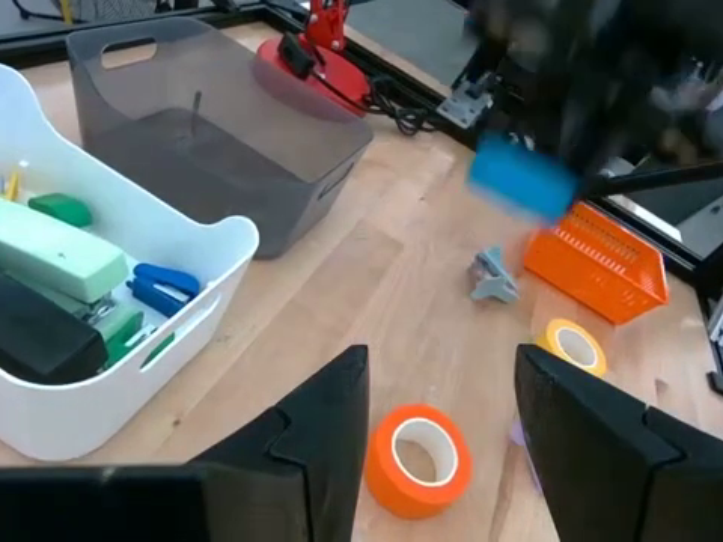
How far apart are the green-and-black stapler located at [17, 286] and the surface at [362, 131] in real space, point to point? My estimate is 27.4 cm.
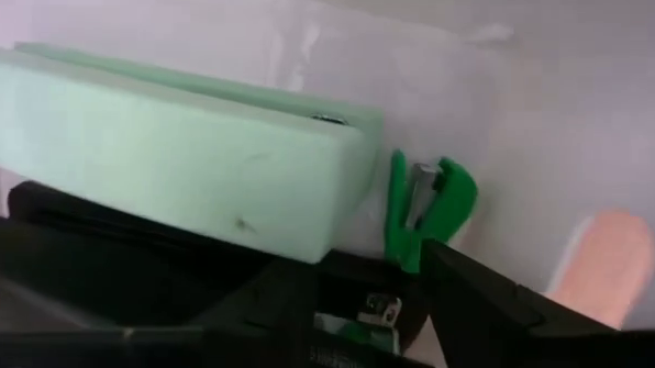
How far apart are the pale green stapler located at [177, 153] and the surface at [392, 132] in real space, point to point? My estimate is 7.2 cm.
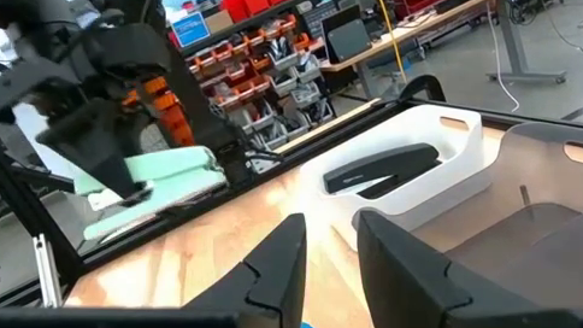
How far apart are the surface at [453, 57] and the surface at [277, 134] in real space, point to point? My estimate is 295.3 cm.
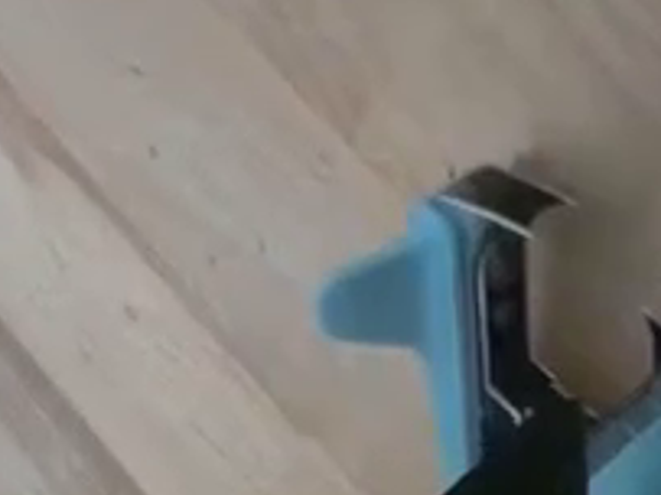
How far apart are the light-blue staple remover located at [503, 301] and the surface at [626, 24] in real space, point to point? My estimate is 3.8 cm.
